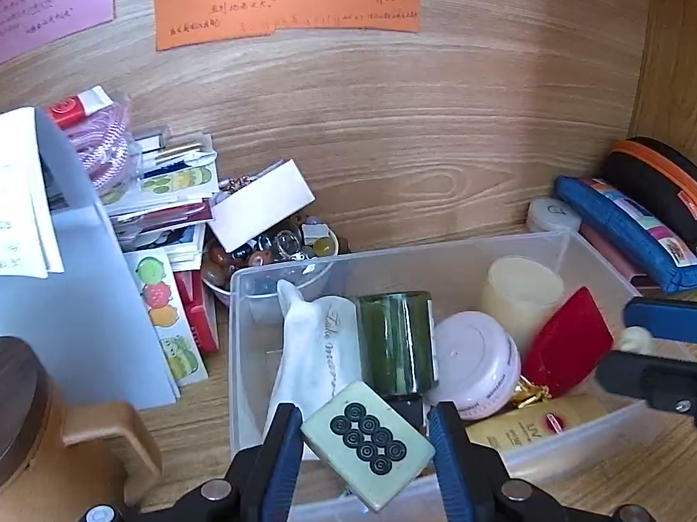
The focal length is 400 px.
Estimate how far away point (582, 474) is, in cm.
21.4
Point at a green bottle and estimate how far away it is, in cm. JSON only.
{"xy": [393, 342], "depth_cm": 20.0}
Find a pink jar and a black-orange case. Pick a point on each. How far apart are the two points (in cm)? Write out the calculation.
Pink jar: at (477, 355), depth ~ 21.2 cm
Black-orange case: at (666, 185), depth ~ 32.2 cm
Gap in the image plane ~ 30.0 cm
Depth gap = 32.2 - 21.2 = 11.0 cm
Straight-line distance = sqrt(gap in the image plane**2 + depth gap**2) = sqrt(30.0**2 + 11.0**2) = 32.0 cm
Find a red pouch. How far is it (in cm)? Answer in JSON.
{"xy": [568, 335], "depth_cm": 22.5}
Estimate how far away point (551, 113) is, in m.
0.366
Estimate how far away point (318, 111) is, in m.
0.296
